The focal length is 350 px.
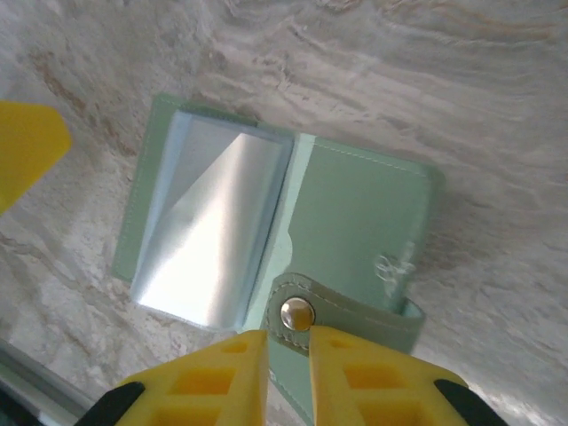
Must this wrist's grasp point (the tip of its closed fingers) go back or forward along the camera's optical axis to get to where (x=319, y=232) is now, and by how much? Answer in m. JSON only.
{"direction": "forward", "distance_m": 0.063}

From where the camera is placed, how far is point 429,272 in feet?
0.465

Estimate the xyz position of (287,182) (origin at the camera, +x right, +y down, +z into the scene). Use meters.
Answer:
(0.001, -0.015, 0.165)

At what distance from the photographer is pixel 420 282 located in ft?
0.471

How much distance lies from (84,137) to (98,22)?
2.82 inches

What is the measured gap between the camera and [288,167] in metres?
0.164

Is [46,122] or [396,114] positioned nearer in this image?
[46,122]

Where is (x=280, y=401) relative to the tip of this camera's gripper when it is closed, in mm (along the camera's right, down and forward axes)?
(-4, 59, 79)

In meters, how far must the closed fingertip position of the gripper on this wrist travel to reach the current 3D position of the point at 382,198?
0.078

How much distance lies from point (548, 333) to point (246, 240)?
4.97 inches

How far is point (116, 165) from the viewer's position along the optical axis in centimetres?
21.3

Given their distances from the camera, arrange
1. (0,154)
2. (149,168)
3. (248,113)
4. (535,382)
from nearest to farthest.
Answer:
(0,154) → (535,382) → (248,113) → (149,168)

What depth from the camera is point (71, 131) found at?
22.9 centimetres

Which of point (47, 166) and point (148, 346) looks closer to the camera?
point (47, 166)

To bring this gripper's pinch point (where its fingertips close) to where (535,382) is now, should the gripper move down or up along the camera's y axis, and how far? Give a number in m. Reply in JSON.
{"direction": "down", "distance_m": 0.028}

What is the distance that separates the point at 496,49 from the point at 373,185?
6.8 cm

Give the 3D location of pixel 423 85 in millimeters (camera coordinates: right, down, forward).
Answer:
(56, -52, 140)

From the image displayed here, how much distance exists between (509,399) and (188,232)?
0.497 ft

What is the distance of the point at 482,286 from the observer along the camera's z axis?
5.28 inches

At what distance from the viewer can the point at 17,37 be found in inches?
9.79

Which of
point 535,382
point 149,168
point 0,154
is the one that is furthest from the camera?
point 149,168

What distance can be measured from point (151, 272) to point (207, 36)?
12.7 centimetres

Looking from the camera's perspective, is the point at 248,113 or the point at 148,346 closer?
the point at 248,113

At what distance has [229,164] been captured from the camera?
16.2 centimetres

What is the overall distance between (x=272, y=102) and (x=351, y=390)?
138 millimetres

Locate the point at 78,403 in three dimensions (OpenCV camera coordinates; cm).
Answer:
(-14.3, 13.1, 23.7)

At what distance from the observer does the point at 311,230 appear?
6.23 inches
